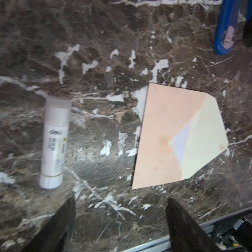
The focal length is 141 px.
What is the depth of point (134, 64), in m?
0.183
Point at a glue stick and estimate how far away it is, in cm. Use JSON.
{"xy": [55, 142], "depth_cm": 15.0}
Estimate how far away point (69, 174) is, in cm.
19.3
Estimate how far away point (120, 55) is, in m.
0.173
